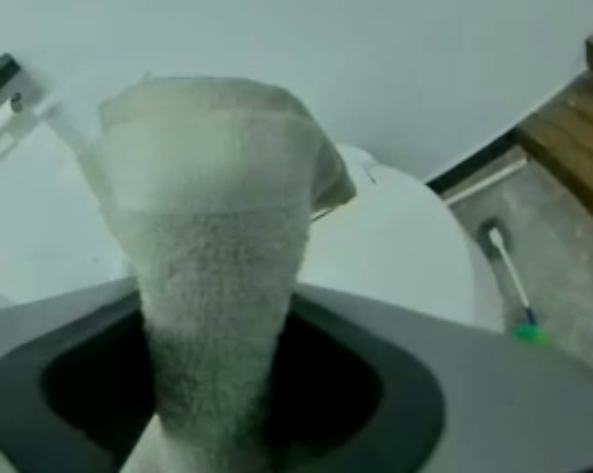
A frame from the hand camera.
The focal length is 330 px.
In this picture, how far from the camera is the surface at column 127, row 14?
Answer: 47.5 centimetres
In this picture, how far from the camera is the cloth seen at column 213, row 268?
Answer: 7.4 centimetres
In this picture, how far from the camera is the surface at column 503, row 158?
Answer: 100.5 centimetres
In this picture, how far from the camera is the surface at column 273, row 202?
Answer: 7.7 centimetres
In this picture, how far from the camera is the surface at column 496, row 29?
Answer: 69.9 centimetres
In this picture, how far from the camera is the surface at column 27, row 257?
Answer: 89.6 centimetres
